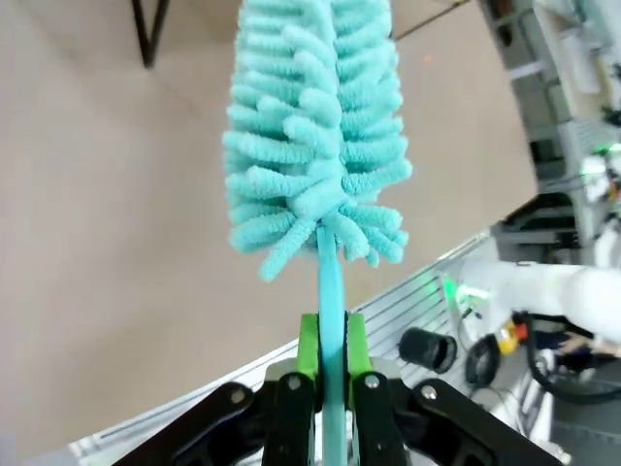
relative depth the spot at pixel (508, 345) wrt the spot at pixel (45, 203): 512 millimetres
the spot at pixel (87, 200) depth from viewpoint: 332 millimetres
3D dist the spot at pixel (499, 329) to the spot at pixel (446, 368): 254 millimetres
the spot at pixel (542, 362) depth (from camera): 879 millimetres
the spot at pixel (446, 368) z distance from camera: 674 millimetres
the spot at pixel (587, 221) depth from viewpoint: 1372 millimetres
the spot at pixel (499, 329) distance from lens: 815 millimetres
